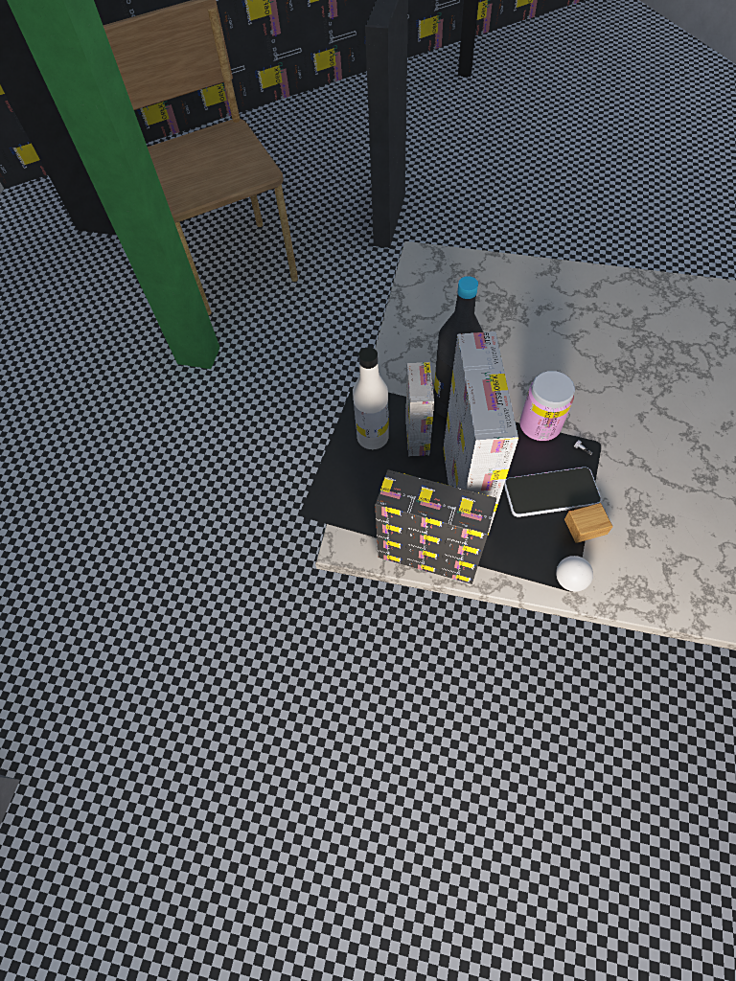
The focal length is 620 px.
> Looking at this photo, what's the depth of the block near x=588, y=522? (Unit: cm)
104.0
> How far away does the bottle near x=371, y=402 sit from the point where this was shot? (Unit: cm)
104.1
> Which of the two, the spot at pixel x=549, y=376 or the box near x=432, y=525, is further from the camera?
spot at pixel x=549, y=376
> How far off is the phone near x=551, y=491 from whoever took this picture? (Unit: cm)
109.9
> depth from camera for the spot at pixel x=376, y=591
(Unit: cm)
191.1
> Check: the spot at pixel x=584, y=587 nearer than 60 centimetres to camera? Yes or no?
no
